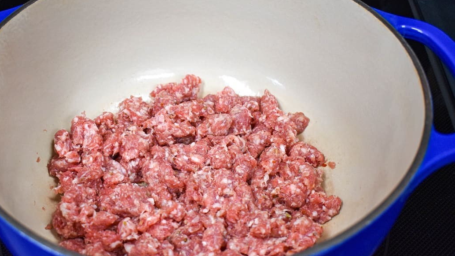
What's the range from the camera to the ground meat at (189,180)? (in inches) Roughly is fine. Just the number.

16

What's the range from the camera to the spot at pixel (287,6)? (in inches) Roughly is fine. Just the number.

18

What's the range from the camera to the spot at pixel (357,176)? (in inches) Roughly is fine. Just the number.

16

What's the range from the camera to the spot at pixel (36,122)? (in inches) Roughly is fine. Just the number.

17

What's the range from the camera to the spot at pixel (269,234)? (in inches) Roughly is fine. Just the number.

15

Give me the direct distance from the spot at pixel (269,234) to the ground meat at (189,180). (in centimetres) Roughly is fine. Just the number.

6

